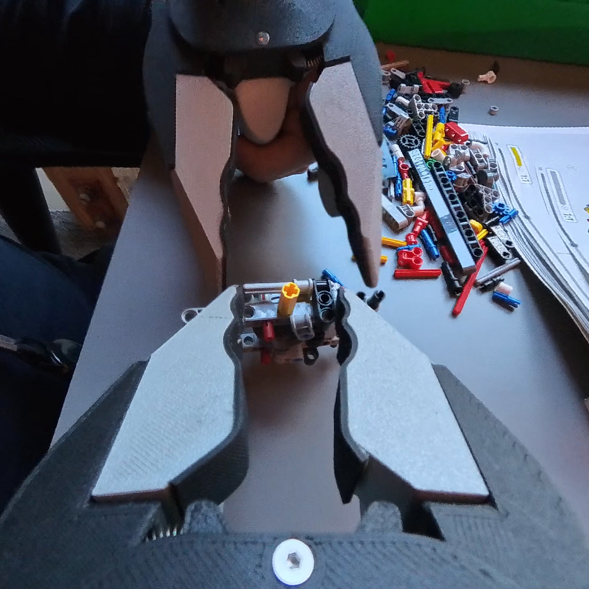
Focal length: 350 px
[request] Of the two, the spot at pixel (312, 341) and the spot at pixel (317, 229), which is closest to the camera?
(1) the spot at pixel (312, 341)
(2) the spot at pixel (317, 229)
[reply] 1
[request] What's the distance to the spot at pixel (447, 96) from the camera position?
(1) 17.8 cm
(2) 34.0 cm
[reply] 2
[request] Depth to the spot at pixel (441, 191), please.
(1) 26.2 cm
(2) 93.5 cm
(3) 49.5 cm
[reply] 1
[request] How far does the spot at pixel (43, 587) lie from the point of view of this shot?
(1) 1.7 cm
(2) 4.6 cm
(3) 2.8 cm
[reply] 2
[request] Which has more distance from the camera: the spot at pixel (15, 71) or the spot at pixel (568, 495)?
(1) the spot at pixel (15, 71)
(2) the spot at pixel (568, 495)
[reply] 1
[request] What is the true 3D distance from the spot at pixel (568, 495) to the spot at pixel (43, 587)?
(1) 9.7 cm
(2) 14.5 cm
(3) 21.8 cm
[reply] 3
